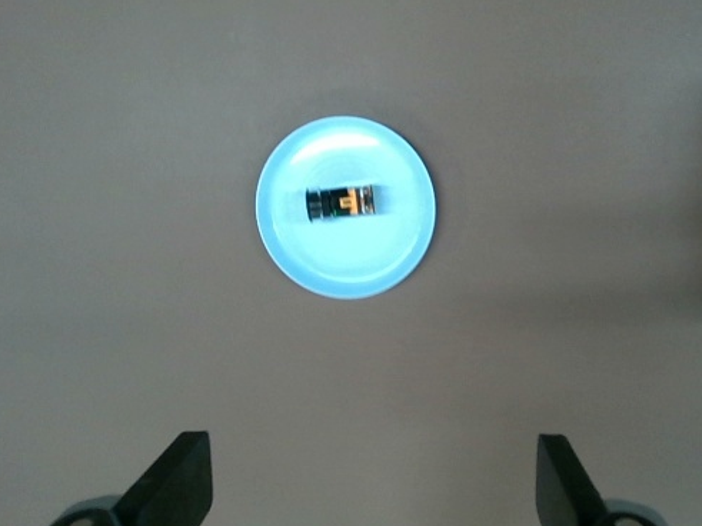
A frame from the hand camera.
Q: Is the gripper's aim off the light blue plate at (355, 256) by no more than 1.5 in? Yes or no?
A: no
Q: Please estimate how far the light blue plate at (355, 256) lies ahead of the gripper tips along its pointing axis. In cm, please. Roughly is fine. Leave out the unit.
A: 43
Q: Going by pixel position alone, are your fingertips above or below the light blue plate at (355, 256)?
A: below
